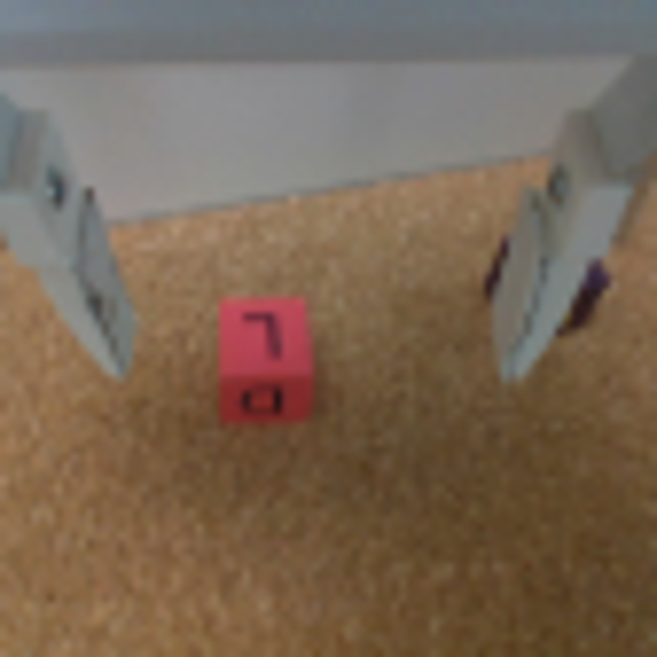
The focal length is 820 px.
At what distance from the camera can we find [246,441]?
1.026 feet

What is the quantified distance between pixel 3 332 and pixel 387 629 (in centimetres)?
18.6

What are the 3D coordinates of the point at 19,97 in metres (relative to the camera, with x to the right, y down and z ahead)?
(-0.119, -0.088, 0.313)

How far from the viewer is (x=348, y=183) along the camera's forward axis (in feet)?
1.286

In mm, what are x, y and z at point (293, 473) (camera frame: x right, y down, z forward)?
(-16, 54, 307)

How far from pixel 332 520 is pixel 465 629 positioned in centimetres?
5.8

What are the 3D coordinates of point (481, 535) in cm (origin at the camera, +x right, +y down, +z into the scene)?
(5.3, 7.5, 30.0)

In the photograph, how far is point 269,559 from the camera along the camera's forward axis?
11.34 inches

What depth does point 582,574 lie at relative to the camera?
29.6cm

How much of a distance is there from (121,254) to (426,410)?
0.147 metres

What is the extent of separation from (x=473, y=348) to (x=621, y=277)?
0.085 m

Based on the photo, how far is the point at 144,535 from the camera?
288 mm

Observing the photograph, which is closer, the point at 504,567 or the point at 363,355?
the point at 504,567

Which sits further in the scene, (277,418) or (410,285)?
(410,285)

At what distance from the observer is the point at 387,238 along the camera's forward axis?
37.8 cm

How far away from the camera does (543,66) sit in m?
0.374

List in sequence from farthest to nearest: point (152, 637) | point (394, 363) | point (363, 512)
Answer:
point (394, 363) → point (363, 512) → point (152, 637)

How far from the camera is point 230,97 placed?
34.1 cm

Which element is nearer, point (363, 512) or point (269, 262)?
point (363, 512)

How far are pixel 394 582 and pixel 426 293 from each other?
0.426 ft

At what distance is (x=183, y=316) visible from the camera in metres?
0.341

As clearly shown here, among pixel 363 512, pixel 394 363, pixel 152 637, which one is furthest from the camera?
pixel 394 363

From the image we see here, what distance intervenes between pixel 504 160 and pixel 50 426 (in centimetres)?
24.9
